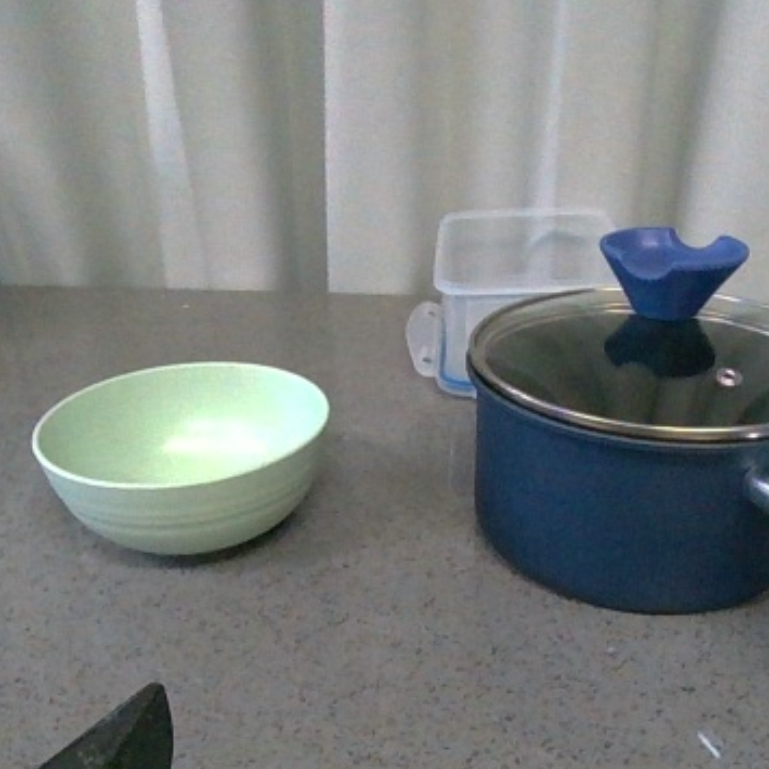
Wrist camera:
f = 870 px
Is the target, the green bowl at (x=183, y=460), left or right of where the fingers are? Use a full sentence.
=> With respect to the fingers, the green bowl at (x=183, y=460) is located on the left.
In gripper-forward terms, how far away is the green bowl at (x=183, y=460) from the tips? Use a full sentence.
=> The remaining forward travel before the fingers are even with the green bowl at (x=183, y=460) is 13.0 in.
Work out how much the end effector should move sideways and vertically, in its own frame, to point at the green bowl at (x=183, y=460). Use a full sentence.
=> To line the gripper up with the green bowl at (x=183, y=460) in its own frame, it should move 5.7 in left and 5.2 in down.
